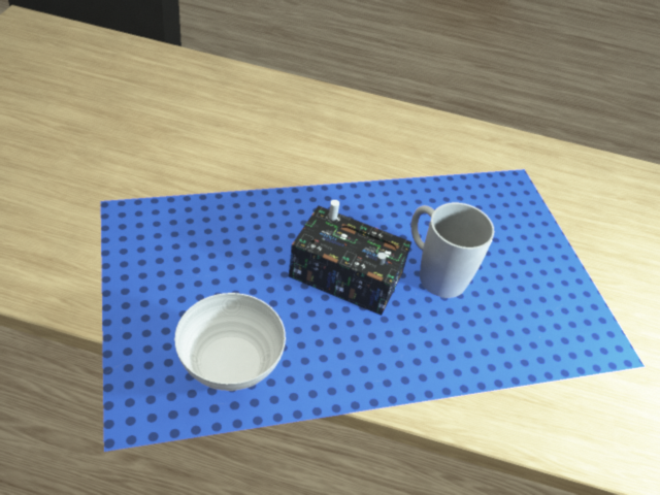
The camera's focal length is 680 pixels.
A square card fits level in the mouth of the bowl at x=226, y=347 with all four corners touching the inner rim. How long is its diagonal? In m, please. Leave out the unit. 0.119
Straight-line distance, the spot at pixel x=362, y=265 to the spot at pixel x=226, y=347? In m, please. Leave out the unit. 0.192
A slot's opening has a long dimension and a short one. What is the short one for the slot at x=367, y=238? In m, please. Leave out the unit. 0.016
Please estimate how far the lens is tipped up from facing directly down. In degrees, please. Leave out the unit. 43
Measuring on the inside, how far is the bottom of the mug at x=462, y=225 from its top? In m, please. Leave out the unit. 0.097
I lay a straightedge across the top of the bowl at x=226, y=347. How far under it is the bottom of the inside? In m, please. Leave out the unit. 0.051
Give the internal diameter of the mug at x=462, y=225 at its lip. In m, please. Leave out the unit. 0.075
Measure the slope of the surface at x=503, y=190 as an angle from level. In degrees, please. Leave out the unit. 0
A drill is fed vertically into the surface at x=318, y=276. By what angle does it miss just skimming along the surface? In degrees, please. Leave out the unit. 0
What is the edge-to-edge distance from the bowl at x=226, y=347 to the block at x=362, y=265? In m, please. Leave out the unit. 0.092
